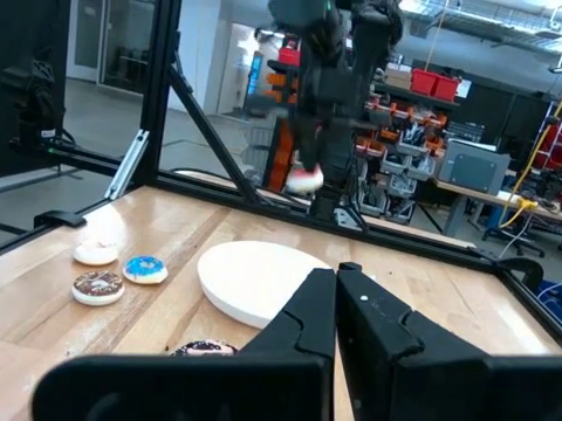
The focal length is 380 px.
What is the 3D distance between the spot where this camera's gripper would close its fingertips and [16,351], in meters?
0.319

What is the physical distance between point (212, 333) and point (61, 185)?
2809mm

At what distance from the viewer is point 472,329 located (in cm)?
50.0

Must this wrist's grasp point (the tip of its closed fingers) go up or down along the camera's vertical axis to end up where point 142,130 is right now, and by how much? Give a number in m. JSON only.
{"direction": "up", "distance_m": 0.168}

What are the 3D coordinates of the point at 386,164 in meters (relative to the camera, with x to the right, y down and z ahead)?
(0.605, -0.264, 2.134)

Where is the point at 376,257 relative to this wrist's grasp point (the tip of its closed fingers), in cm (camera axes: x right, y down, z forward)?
(15.3, 6.4, 55.0)

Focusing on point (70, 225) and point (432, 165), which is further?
point (432, 165)

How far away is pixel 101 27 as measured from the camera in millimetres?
4393

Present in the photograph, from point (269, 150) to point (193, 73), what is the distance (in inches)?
110.85

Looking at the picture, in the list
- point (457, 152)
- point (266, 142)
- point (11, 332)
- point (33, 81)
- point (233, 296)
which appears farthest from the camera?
point (266, 142)

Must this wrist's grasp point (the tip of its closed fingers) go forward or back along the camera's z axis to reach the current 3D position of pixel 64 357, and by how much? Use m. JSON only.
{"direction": "forward", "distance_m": 0.206}

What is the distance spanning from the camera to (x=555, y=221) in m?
2.150

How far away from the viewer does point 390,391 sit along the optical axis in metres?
0.060

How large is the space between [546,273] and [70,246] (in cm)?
354.3

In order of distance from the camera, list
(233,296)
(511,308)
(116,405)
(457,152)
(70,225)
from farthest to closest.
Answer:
1. (457,152)
2. (511,308)
3. (70,225)
4. (233,296)
5. (116,405)

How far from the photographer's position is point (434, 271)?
25.96 inches

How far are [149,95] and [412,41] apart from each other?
4.273 meters

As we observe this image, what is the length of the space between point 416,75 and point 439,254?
1.648 m

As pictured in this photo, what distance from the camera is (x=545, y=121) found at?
342.7cm

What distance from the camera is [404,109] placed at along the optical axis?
2.110 m

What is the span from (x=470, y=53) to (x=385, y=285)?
4.388m

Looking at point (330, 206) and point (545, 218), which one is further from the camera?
point (545, 218)

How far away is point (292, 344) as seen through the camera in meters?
0.061

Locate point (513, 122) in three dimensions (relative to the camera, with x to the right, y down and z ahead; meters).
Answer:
(2.228, -0.848, 3.513)

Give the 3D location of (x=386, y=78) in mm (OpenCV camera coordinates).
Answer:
(601, -745, 2115)

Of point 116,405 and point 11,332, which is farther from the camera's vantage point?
point 11,332

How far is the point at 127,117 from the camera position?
13.248 ft
